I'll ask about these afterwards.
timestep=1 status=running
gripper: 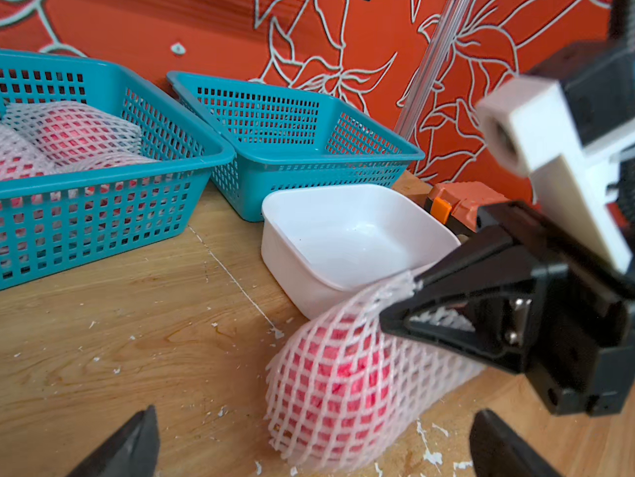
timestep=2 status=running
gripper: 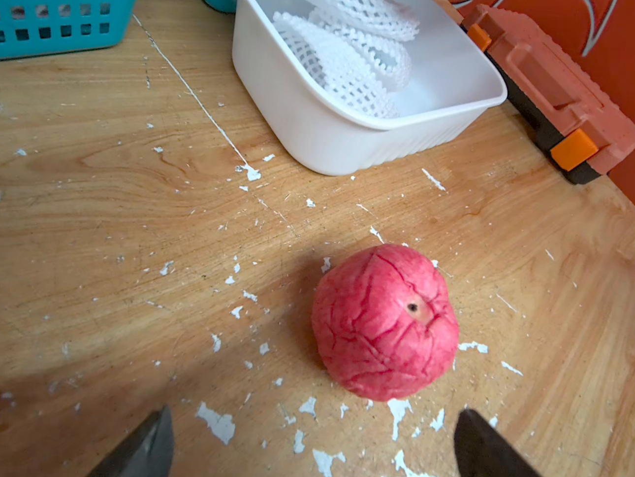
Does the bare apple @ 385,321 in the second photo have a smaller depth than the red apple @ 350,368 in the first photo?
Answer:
yes
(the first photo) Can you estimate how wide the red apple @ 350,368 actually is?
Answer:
6.0 cm
